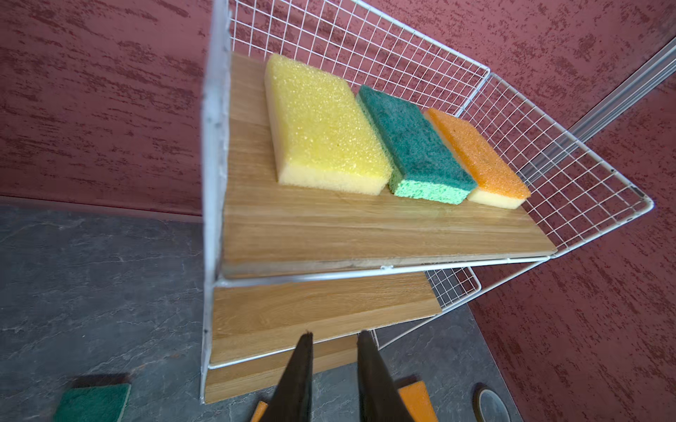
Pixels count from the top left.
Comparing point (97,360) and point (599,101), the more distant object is point (599,101).
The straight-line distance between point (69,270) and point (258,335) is 41 centimeters.
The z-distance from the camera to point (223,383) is 38 centimeters.
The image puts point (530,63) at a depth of 42 centimeters.
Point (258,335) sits 23 centimeters from the camera.
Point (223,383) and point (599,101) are 92 centimeters apart.
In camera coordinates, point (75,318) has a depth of 37 centimeters.
